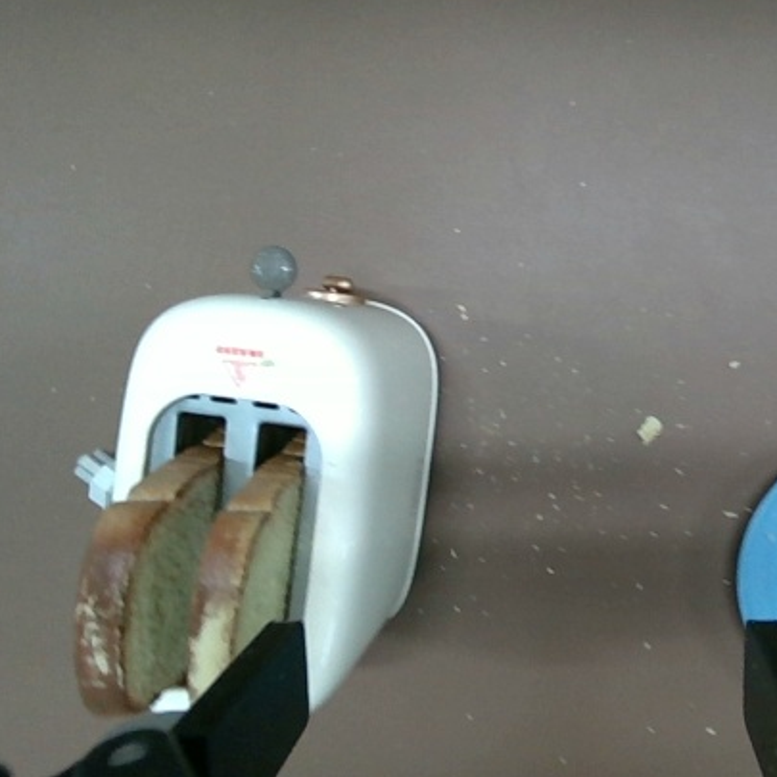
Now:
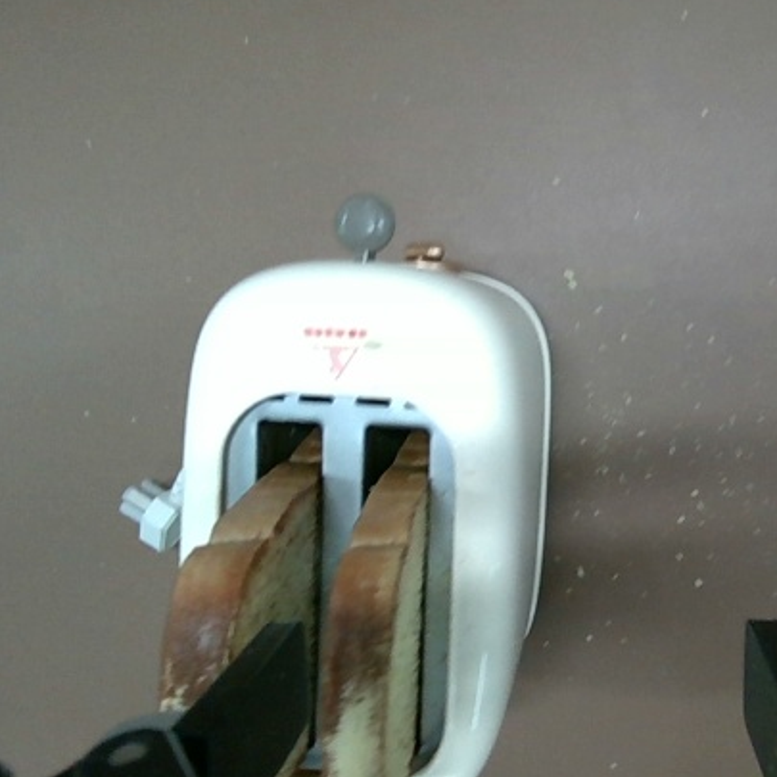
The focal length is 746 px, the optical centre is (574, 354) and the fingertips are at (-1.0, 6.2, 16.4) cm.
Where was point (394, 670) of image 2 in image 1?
[250, 601]
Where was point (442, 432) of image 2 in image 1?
[314, 432]
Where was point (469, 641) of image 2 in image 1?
[323, 592]
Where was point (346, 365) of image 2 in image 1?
[246, 376]
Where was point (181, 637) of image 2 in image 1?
[96, 564]
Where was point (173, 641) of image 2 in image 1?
[90, 566]
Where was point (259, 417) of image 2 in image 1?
[180, 410]
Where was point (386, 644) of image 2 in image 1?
[239, 580]
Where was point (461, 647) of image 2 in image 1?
[316, 596]
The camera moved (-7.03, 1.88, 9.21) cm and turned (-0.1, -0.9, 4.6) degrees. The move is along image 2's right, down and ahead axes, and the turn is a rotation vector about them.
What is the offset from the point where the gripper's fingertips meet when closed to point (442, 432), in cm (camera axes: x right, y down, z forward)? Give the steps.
In image 1: (314, 432)
Lens distortion: small
With the camera's turn undone = (314, 432) rotated by (0.1, 0.9, -4.6) degrees = (334, 450)
Disparity in x = 334 - 442 = -108 px
Pixels from centre = 334 - 574 = -240 px
Depth = (focal length * move right - pixels from centre * move ahead) / disparity = (746 * (-7.03) - (-240) * 9.21) / (-108) = (-5244.38 - (-2210.4)) / (-108) = -3033.98 / (-108) = 28.1 cm
Right of the camera = (x - centre x) * depth / focal length = (442 - 574) * 28.1 / 746 = -5.0 cm
Down from the camera = (y - centre y) * depth / focal length = (432 - 354) * 28.1 / 746 = 2.9 cm
Offset = (right, down, depth) - fingertips = (-5.0, 2.9, 28.1) - (-1.0, 6.2, 16.4) = (-4.0, -3.3, 11.7) cm
Between the fingers? no
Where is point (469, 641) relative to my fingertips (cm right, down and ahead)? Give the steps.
In image 1: (323, 592)
Lens distortion: small
With the camera's turn undone = (323, 592) rotated by (0.1, 0.9, -4.6) degrees = (356, 608)
Disparity in x = 356 - 469 = -113 px
Pixels from centre = 356 - 574 = -218 px
Depth = (focal length * move right - pixels from centre * move ahead) / disparity = (746 * (-7.03) - (-218) * 9.21) / (-113) = (-5244.38 - (-2007.78)) / (-113) = -3236.6 / (-113) = 28.6 cm
Right of the camera = (x - centre x) * depth / focal length = (469 - 574) * 28.6 / 746 = -4.0 cm
Down from the camera = (y - centre y) * depth / focal length = (641 - 354) * 28.6 / 746 = 11.0 cm
Offset = (right, down, depth) - fingertips = (-4.0, 11.0, 28.6) - (-1.0, 6.2, 16.4) = (-3.0, 4.8, 12.2) cm
Between the fingers? no
